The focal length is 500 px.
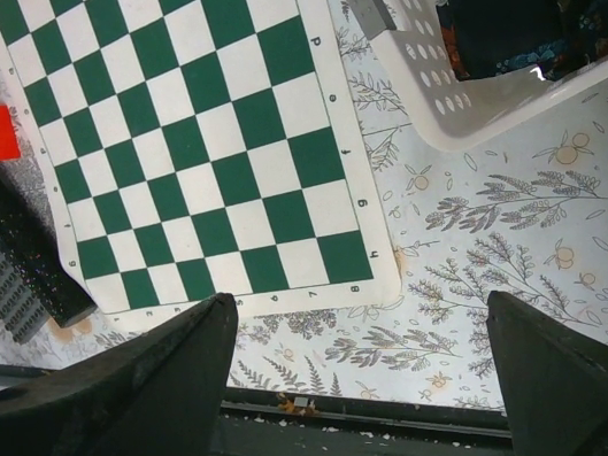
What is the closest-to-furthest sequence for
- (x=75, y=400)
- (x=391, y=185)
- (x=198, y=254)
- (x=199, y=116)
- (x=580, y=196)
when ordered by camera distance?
(x=75, y=400)
(x=580, y=196)
(x=391, y=185)
(x=199, y=116)
(x=198, y=254)

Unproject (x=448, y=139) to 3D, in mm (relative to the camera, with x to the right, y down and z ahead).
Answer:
(65, -40, 219)

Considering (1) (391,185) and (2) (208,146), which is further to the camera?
(2) (208,146)

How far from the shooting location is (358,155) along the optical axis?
1.100 feet

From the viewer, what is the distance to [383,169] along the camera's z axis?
1.084ft

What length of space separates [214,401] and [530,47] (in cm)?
22.2

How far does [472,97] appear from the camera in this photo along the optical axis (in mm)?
276

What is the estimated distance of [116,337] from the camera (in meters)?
0.528

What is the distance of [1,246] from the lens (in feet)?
1.678

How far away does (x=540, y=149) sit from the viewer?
27.6 cm

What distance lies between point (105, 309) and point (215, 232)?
0.173m

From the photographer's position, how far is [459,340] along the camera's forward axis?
33.5cm

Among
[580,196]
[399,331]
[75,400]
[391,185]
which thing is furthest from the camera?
[399,331]

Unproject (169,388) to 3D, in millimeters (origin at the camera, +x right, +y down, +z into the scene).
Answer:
(-27, 32, 102)

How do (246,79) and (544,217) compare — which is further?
(246,79)

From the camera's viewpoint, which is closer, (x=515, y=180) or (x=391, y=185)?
(x=515, y=180)

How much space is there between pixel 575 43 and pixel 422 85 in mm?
82

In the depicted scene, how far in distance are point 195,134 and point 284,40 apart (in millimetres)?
107

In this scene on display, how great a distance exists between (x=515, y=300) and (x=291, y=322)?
0.295 metres

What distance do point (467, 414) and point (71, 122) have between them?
414mm

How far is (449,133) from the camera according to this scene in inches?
8.67

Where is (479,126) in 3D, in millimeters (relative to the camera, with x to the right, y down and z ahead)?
(81, -47, 222)

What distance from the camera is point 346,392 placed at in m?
0.397
